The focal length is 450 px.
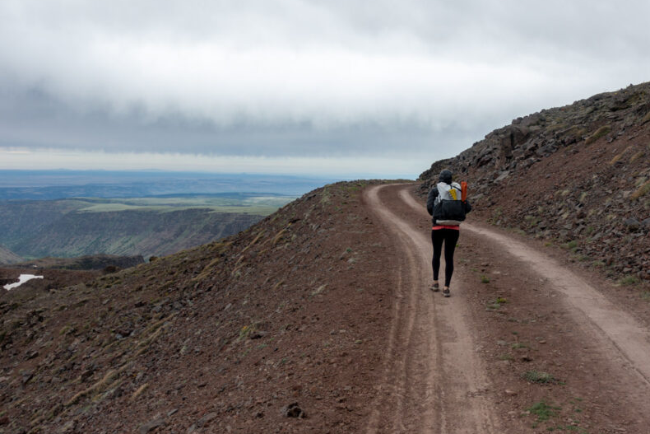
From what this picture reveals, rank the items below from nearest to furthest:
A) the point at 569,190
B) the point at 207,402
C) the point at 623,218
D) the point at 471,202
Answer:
the point at 207,402 < the point at 623,218 < the point at 569,190 < the point at 471,202

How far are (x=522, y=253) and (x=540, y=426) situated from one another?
13424 millimetres

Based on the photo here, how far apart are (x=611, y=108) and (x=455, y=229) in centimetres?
3272

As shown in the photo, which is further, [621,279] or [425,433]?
[621,279]

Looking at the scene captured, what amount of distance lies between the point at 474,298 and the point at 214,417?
24.3ft

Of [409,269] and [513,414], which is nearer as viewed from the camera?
[513,414]

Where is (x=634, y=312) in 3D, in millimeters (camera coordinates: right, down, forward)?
(7624, 2361, 10786)

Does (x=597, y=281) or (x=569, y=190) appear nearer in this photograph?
(x=597, y=281)

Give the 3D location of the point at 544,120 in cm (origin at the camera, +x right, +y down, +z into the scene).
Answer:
(2096, -912, 4304)

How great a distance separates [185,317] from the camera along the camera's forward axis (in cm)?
2189

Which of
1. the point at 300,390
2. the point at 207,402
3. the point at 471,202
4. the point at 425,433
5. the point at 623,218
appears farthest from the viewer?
the point at 471,202

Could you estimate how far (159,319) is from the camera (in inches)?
931

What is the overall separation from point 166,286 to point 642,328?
1047 inches

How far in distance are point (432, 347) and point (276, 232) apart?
22782 millimetres

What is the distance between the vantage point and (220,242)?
3664 cm

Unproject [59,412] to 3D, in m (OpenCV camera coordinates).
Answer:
(-9.91, 7.30, 16.35)

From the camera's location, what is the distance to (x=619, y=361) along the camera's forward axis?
8048 millimetres

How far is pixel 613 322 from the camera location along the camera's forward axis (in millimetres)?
10163

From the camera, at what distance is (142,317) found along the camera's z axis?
2473 cm

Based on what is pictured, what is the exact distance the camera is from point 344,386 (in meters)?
7.62

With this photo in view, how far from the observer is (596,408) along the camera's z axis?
21.2 feet

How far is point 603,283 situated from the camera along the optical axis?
13503mm

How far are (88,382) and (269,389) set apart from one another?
13.4 meters
